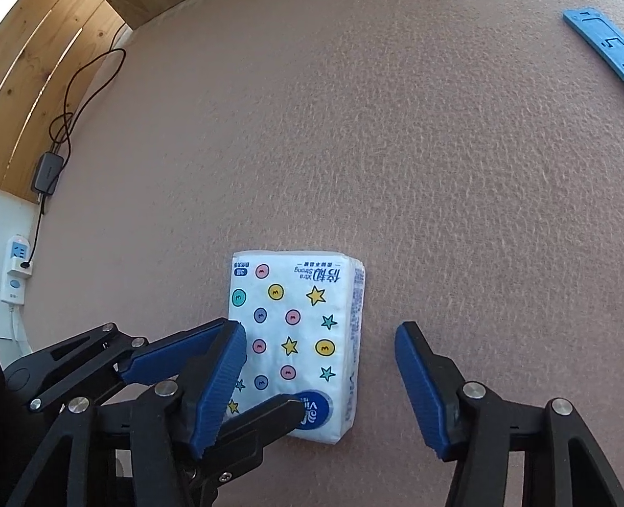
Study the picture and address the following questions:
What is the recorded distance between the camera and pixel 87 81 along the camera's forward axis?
42.5 centimetres

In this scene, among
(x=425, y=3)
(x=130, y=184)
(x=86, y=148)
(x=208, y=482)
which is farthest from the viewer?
(x=86, y=148)

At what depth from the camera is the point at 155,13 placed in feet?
1.182

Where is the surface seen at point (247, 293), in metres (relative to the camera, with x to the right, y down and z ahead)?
(-0.026, 0.016, 0.127)

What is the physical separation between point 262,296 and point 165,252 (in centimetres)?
11.2

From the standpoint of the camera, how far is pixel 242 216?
0.174m

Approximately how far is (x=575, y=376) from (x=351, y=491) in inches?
4.36

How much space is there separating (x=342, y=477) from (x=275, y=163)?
16.7 cm

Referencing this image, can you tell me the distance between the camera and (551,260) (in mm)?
101

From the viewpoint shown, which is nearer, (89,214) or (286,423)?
(286,423)

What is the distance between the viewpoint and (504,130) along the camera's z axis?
0.118 m

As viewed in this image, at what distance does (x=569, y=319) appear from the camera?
0.303 ft

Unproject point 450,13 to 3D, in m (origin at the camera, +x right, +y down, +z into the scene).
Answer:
(0.086, -0.150, 0.140)

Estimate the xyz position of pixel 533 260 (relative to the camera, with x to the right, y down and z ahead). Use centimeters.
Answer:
(8.9, 0.4, 10.4)

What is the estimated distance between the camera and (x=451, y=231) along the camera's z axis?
12.3cm

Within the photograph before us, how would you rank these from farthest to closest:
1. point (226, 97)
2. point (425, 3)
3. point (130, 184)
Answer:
point (130, 184), point (226, 97), point (425, 3)

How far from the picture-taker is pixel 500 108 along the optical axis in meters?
0.120

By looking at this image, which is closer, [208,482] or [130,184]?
[208,482]

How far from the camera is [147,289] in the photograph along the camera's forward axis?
202mm

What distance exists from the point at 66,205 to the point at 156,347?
35.4 cm

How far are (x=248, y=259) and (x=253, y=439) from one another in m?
0.071

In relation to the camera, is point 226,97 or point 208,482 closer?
point 208,482

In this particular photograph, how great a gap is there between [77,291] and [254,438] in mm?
285
